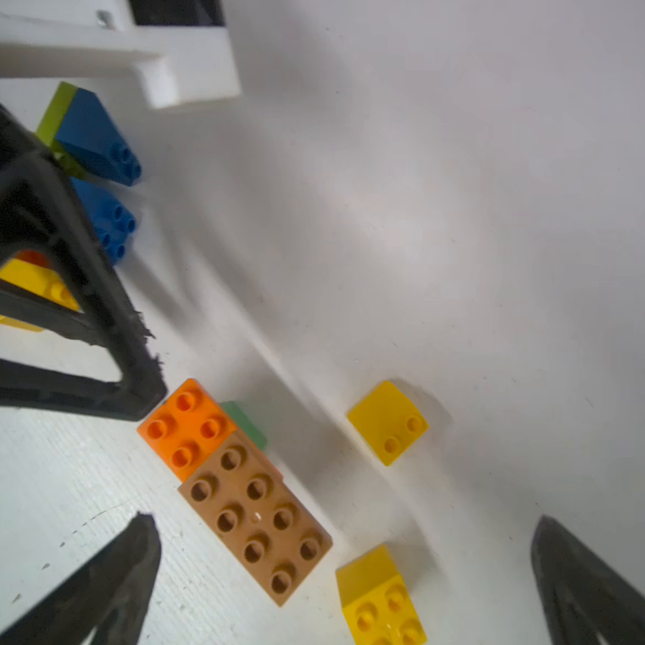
Would rotating the camera to the right push the orange brick near (187, 426) further from the centre of view? yes
As the camera sees it, are both 'the gripper isn't left of the orange brick near (187, 426)' and 'the orange brick near (187, 426) isn't right of the gripper' true? yes
